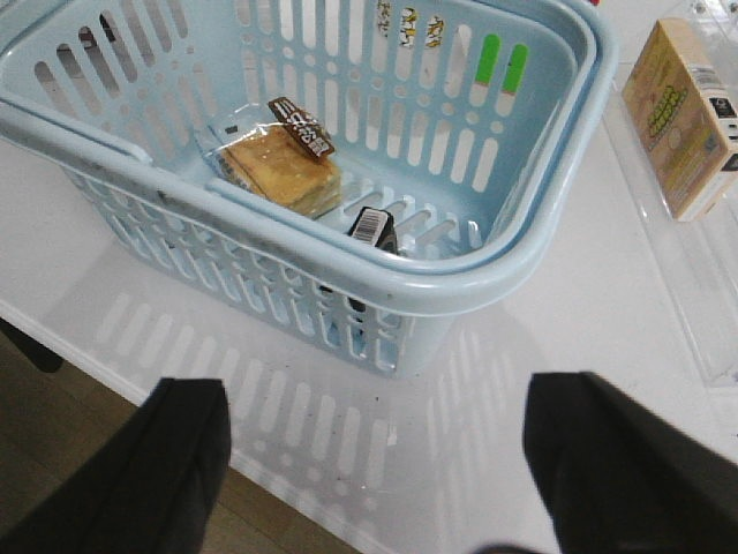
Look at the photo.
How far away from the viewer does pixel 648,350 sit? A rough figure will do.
Somewhere near 16 inches.
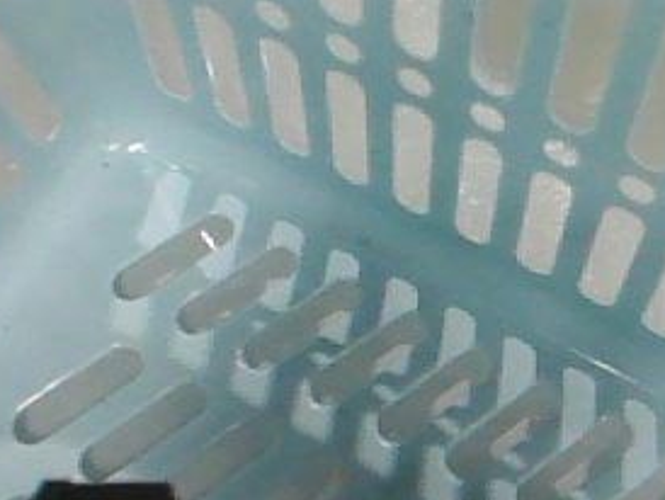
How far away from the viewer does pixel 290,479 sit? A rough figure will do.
Somewhere near 13 inches.
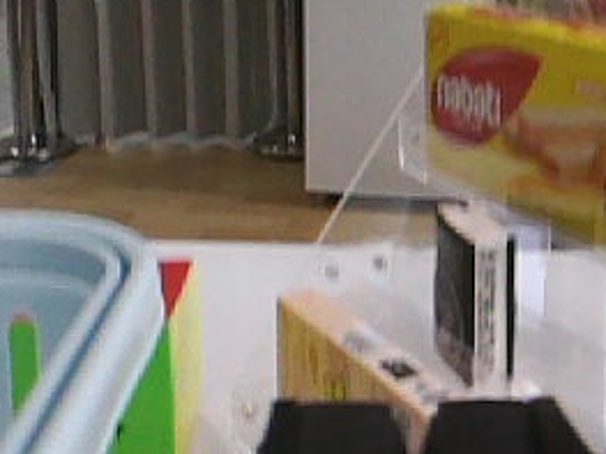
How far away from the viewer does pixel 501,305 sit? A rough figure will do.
Somewhere near 21 inches.
